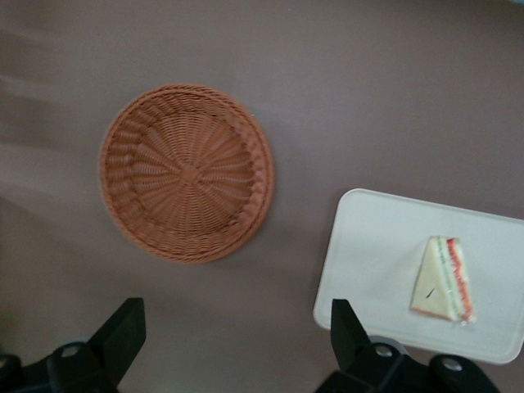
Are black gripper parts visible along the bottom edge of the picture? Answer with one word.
Yes
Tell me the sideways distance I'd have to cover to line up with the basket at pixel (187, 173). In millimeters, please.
119 mm to the left
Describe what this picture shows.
A round brown woven basket and a white tray holding a wedge-shaped sandwich sit on a plain greyish surface, with black gripper parts at the bottom edge.
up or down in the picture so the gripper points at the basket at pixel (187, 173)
Up
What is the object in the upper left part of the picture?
It is a round woven basket.
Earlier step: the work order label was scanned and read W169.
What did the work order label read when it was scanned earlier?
It read W169.
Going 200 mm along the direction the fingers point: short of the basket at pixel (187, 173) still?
Yes
